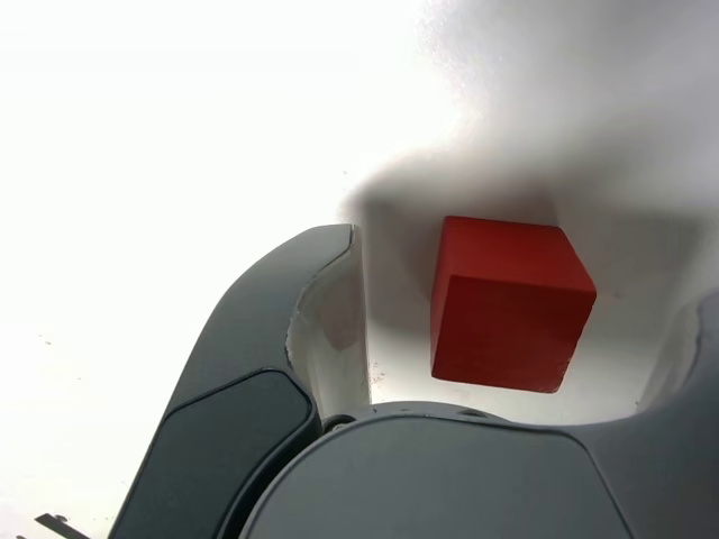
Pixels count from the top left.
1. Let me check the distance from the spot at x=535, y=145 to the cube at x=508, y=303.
0.053 m
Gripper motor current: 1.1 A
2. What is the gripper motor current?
1.1 A
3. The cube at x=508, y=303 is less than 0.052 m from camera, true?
nope
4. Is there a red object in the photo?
Yes, there is a red object in the photo.
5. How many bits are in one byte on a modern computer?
Eight bits
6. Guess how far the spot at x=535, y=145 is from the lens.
0.139 m
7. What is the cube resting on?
The cube is resting on a white surface.
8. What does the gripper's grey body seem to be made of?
Hard plastic or painted metal
